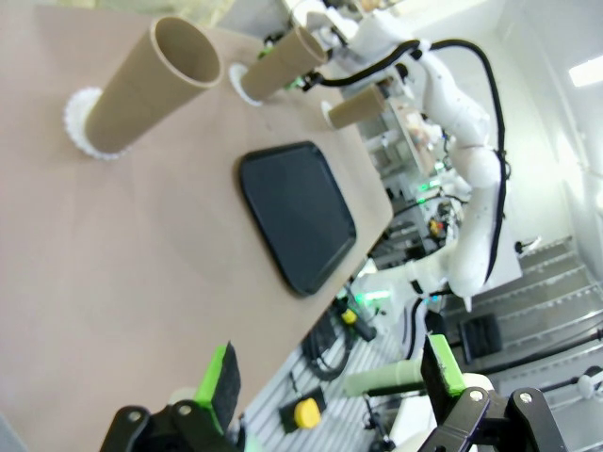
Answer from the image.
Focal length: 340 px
From this vantage point, how far off is pixel (291, 247) (inches)? Round it. Don't use digits. twenty-three inches
From this vantage point, how far off is pixel (163, 32) (inches)? Round it. Don't use digits. eleven inches
From this vantage point, how far off is pixel (397, 123) (inches)? Round it. Don't use digits. eighty-six inches
From this vantage point, how far off is pixel (470, 425) (inches)? Round it. Don't use digits. three inches
